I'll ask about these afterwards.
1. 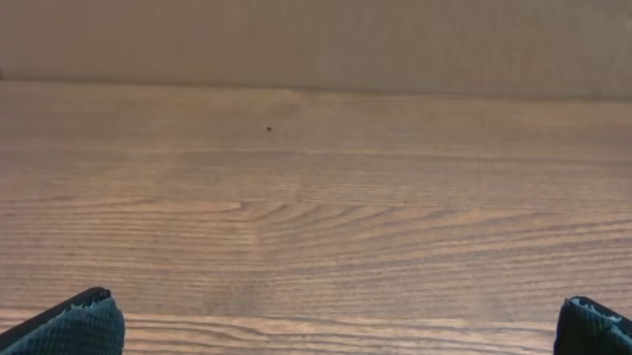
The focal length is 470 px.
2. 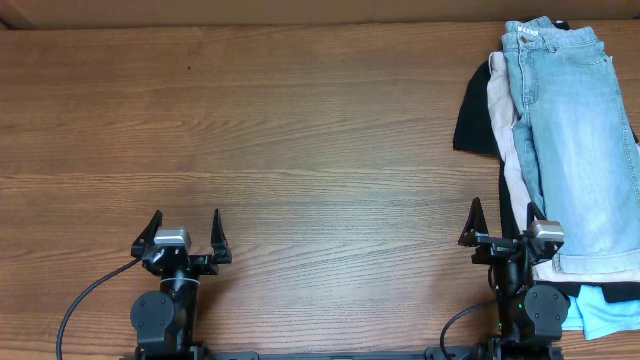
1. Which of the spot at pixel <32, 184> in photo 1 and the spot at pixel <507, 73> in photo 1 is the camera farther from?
Depth comparison of the spot at pixel <32, 184> in photo 1 and the spot at pixel <507, 73> in photo 1: the farther is the spot at pixel <507, 73> in photo 1.
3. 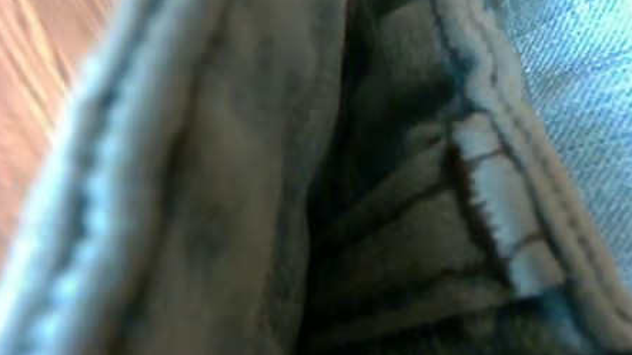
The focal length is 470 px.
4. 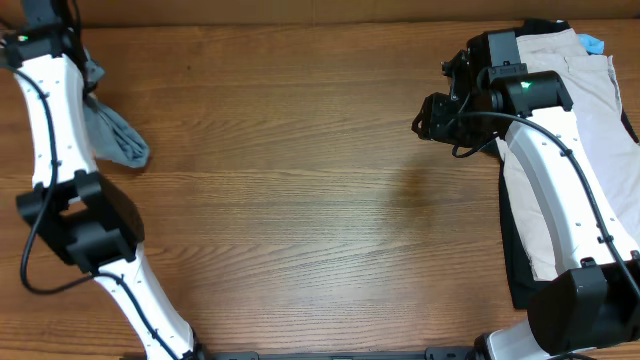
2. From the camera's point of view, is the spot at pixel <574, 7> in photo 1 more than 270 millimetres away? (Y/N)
Y
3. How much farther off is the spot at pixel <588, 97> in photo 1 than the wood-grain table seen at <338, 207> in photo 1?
The difference in camera distance, the spot at pixel <588, 97> in photo 1 minus the wood-grain table seen at <338, 207> in photo 1, is 201 millimetres.
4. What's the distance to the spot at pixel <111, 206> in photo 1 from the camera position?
The estimated depth of the spot at pixel <111, 206> in photo 1 from the camera is 405 millimetres.
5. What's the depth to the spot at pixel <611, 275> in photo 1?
The spot at pixel <611, 275> in photo 1 has a depth from the camera of 334 millimetres.
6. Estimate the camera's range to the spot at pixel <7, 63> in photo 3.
The image puts the spot at pixel <7, 63> in photo 3 at a depth of 302 millimetres.
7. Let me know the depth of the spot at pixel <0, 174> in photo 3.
Relative to the camera, the spot at pixel <0, 174> in photo 3 sits at a depth of 297 millimetres.
